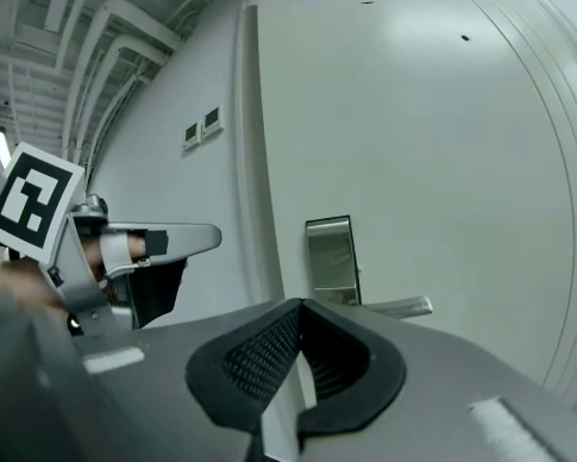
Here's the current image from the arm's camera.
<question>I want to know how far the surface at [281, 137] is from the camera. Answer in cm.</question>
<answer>28.6 centimeters</answer>
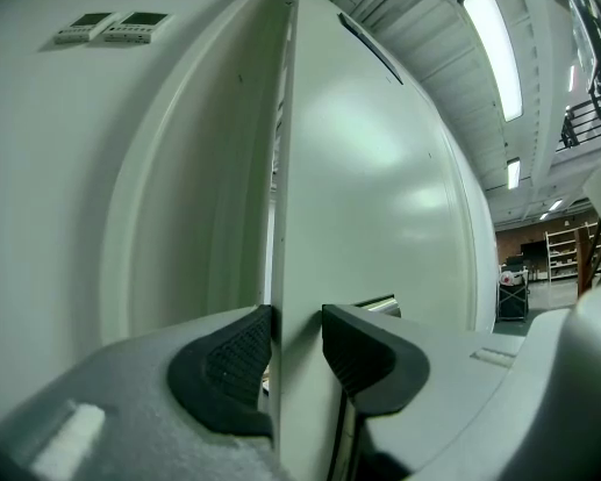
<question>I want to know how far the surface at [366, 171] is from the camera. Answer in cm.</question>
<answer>14.8 centimeters</answer>
